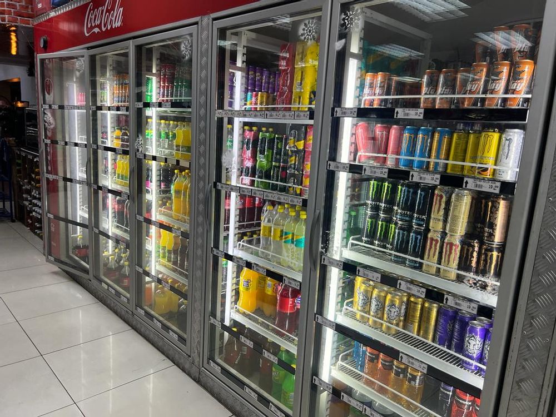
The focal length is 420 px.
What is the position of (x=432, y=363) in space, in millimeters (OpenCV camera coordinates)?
(624, 626, 1690)

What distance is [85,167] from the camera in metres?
4.26

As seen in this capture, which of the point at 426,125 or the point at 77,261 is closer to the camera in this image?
the point at 426,125

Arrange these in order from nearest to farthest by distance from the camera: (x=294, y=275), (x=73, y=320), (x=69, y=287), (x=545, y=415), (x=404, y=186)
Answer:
1. (x=545, y=415)
2. (x=404, y=186)
3. (x=294, y=275)
4. (x=73, y=320)
5. (x=69, y=287)

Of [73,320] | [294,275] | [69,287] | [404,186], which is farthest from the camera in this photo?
[69,287]

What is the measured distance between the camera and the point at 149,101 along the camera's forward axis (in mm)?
3432

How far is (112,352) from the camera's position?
321 centimetres

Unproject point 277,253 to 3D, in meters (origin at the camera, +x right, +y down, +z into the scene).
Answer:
(0.00, 0.27, 2.51)

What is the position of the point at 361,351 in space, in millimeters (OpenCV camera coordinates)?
(420, 721, 2121)

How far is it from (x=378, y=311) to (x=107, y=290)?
110 inches

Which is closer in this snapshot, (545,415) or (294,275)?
(545,415)

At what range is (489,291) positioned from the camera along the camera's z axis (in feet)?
5.28

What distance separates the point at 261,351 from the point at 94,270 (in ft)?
7.64

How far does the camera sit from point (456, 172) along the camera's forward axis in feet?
5.68

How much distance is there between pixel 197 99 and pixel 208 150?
337 mm

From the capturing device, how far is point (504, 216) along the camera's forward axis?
1561 millimetres

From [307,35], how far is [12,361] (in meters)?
3.02

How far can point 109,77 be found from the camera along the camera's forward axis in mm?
3910

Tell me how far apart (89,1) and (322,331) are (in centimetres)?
347

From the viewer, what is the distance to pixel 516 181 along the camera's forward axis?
1386 millimetres

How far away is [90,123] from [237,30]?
196 cm

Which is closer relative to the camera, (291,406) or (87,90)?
(291,406)

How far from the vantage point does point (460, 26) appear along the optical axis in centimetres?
186
